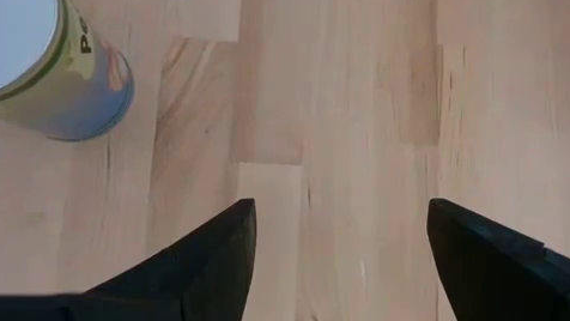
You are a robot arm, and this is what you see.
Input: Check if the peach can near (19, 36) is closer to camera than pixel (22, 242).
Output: Yes.
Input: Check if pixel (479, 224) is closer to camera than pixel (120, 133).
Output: Yes.
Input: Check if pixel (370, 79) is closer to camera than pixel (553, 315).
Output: No.
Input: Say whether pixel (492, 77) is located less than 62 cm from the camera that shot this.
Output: Yes.
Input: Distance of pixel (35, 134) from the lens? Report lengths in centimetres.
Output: It's about 24.0 cm away.
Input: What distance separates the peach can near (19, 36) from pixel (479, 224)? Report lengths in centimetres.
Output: I'd say 16.7 cm.
